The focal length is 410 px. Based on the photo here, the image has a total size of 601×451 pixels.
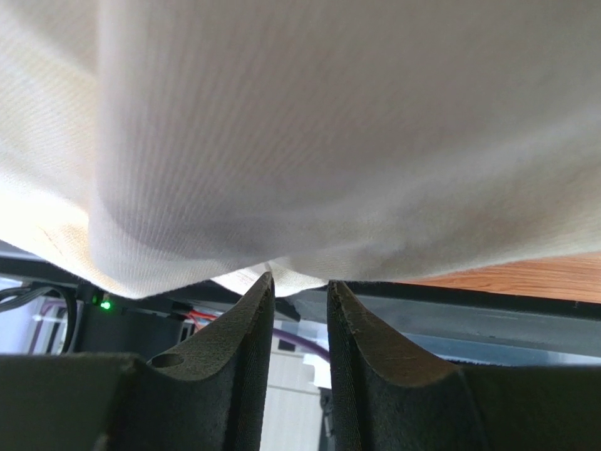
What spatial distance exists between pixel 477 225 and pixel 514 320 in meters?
0.117

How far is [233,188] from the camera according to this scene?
0.087 metres

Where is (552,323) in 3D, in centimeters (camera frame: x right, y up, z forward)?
(11.2, -4.4, 17.9)

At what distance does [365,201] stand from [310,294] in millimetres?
135

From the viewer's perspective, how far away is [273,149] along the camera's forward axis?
0.244ft

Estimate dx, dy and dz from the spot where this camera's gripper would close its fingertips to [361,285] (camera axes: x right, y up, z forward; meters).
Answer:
(0.028, -0.007, 0.037)

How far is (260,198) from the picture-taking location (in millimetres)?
90

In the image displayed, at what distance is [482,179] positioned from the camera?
78mm

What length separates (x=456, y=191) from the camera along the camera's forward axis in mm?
83

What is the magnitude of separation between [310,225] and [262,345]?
0.113 ft

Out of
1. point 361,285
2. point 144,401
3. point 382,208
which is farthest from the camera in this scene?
point 361,285

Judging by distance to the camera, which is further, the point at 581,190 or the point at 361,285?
the point at 361,285

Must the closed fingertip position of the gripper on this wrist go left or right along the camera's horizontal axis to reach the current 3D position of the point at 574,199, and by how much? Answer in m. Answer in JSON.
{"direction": "right", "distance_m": 0.055}

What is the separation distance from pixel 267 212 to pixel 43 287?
0.842 ft

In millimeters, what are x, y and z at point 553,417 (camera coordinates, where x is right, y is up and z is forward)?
(19, -15, 30)

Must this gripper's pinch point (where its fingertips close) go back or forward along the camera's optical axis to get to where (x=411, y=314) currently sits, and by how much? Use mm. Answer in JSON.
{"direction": "forward", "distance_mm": 62}

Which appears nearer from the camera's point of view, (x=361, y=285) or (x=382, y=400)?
(x=382, y=400)

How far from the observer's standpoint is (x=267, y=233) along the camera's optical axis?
0.360 feet

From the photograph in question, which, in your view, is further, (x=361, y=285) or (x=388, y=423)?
(x=361, y=285)

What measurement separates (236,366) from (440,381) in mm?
43

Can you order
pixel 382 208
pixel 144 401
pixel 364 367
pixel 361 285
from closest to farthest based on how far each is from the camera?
pixel 144 401
pixel 364 367
pixel 382 208
pixel 361 285

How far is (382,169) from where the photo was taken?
0.078 metres

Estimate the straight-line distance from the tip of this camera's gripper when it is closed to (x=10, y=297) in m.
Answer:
0.228

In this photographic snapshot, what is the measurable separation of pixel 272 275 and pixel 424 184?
79 millimetres

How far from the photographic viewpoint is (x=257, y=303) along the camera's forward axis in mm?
113

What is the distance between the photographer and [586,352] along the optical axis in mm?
235

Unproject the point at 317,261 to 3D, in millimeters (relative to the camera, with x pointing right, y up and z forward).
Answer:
(6, -12, 134)
